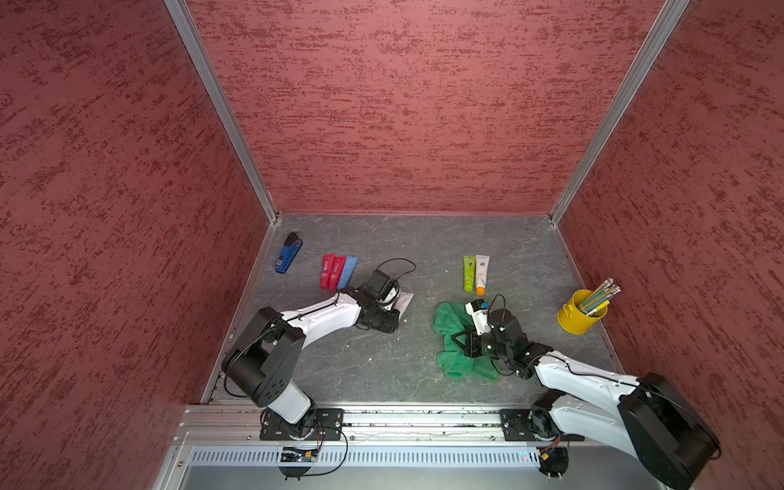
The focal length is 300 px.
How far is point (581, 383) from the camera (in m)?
0.53
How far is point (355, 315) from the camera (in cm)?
62.6
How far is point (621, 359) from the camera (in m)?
0.91
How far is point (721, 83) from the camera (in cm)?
62.3
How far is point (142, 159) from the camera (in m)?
0.64
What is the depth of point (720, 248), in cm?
62.4
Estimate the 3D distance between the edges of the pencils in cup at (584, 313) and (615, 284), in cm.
11.6
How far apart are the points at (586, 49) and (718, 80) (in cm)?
29.8
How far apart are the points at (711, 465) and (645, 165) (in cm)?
71.8
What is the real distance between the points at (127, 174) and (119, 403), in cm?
46.2
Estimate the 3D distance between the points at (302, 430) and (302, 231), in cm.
71.6
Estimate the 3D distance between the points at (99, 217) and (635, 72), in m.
1.31
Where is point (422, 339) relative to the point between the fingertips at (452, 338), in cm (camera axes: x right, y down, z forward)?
-8.5, 1.5, 3.2
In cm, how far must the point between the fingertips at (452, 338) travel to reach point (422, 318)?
12.0
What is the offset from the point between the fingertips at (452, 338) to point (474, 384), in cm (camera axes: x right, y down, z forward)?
5.3, 11.5, -4.6
